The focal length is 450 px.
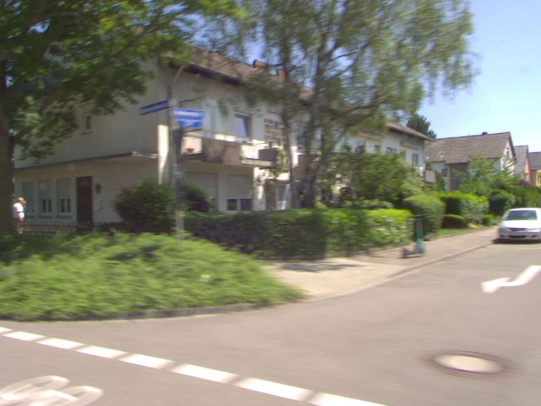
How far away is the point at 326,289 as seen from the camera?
9.16 metres

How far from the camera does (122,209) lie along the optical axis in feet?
44.3

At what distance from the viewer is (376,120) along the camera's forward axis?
15725 mm

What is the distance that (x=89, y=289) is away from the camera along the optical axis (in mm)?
6930

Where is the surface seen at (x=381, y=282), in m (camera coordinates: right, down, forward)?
(2.44, 1.69, 10.29)

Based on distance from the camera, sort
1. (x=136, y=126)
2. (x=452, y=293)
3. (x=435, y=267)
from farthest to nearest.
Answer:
(x=136, y=126) → (x=435, y=267) → (x=452, y=293)

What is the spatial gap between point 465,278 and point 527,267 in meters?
2.93

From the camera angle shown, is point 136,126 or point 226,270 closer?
point 226,270

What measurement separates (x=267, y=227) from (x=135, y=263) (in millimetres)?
5069

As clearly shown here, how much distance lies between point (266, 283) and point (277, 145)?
1533 centimetres

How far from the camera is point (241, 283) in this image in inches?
308

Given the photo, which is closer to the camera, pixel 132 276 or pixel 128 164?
pixel 132 276

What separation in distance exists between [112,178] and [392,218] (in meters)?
11.1

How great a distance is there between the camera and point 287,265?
11547 mm

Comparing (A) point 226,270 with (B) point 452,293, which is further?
(B) point 452,293

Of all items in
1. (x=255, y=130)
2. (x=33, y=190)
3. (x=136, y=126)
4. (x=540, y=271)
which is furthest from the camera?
(x=33, y=190)

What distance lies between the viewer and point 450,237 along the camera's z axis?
21.8m

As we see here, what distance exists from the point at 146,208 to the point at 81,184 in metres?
8.49

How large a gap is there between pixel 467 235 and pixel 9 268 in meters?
22.2

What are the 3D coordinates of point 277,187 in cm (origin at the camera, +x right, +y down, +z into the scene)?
(32, -73, 2275)

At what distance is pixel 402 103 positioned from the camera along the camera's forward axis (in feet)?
42.8

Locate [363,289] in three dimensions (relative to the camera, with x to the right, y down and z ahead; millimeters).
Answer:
(1871, 1684, 9344)

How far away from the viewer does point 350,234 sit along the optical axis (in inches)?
540
